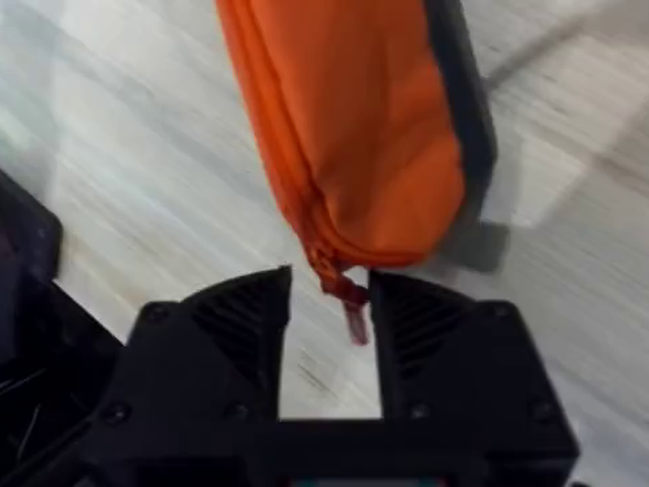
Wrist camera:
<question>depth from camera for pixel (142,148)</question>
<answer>It's 12.9 in away.</answer>
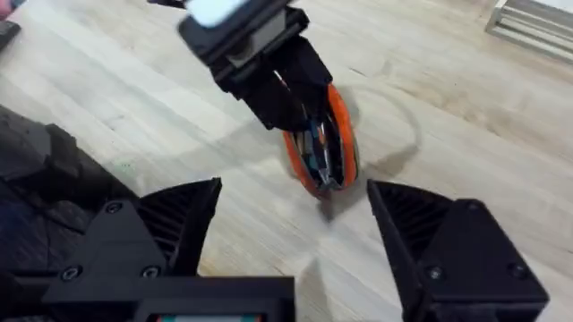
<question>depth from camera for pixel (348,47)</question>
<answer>It's 22.7 in away.</answer>
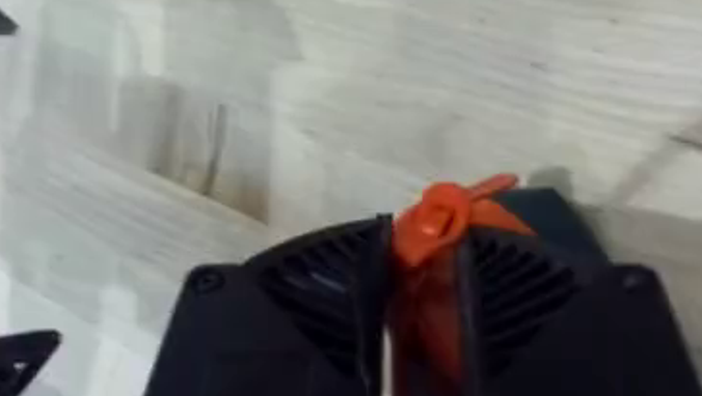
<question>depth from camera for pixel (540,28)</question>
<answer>It's 10.4 in away.</answer>
